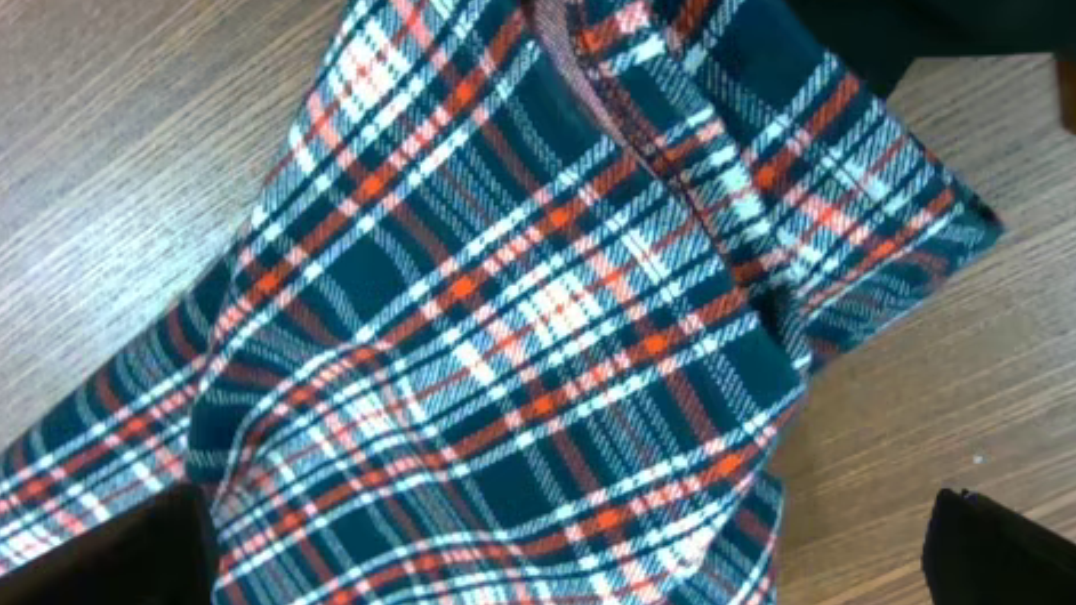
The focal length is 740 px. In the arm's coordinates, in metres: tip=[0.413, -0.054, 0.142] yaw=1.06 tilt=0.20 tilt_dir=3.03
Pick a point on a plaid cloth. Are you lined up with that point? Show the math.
Plaid cloth: at (464, 386)
Spot straight below the gripper: (616, 310)
Error right in the image ≈ -0.042 m
Error up in the image ≈ -0.029 m
Image right, in the arm's axes = (cos(yaw), sin(yaw)) = (cos(1.06), sin(1.06)) = (0.489, 0.872)
Image up, in the arm's axes = (-sin(yaw), cos(yaw)) = (-0.872, 0.489)
Move = error right × image right + error up × image up = -0.042 × (0.489, 0.872) + (-0.029) × (-0.872, 0.489) = (0.005, -0.051) m
New position = tip + move = (0.413, -0.054) + (0.005, -0.051) = (0.418, -0.105) m
Distance to move = √(0.005² + (-0.051)²) = 0.051 m
Lined up (within 0.02 m)? 0.051 ≥ 0.02, so no
